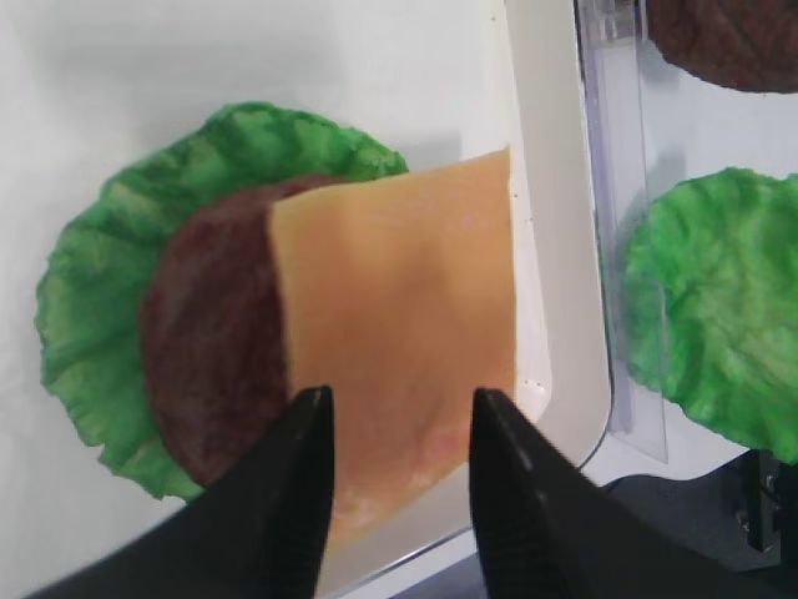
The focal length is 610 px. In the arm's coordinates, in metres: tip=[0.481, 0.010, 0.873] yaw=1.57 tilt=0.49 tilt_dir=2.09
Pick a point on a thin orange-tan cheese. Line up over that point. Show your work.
Thin orange-tan cheese: pixel (394, 265)
Spot straight below the gripper: (355, 375)
Offset right in the image ≈ 0.010 m
Offset up in the image ≈ 0.026 m
Image right, in the arm's axes = (cos(yaw), sin(yaw)) = (cos(1.57), sin(1.57)) = (0.001, 1.000)
Image up, in the arm's axes = (-sin(yaw), cos(yaw)) = (-1.000, 0.001)
Move = offset right · image right + offset up · image up = 0.010 · (0.001, 1.000) + 0.026 · (-1.000, 0.001) = (-0.026, 0.010) m
New position = tip + move = (0.481, 0.010) + (-0.026, 0.010) = (0.455, 0.020) m
Length of the move = √((-0.026)² + 0.010²) = 0.028 m
Lined up already (within 0.02 m)? 0.028 ≥ 0.02, so no
